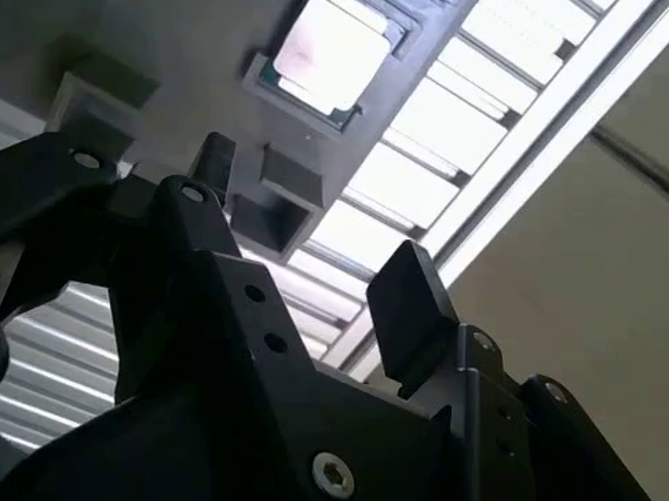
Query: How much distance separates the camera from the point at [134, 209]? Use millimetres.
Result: 103 millimetres.
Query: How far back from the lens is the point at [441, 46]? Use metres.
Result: 0.252 metres.
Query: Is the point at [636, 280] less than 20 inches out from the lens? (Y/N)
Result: N.
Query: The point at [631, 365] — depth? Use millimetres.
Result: 1589 millimetres.
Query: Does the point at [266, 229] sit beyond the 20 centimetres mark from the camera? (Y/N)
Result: Y.
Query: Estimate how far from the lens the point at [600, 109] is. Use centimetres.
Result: 28.1 centimetres.
